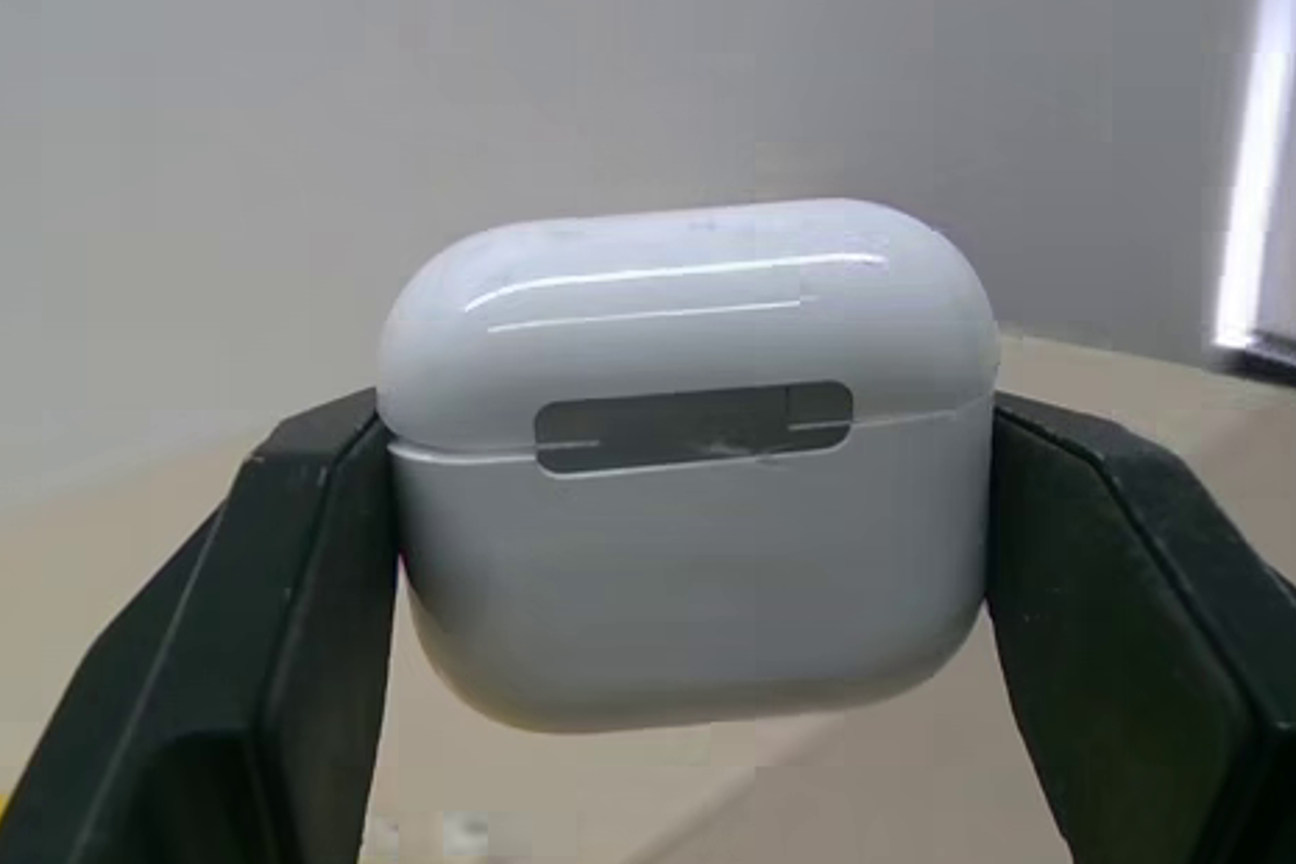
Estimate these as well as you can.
width of the white case?
Answer: I'd put it at 4.6 centimeters.
Depth to the white case, please.
Answer: Somewhere near 8.4 centimeters.
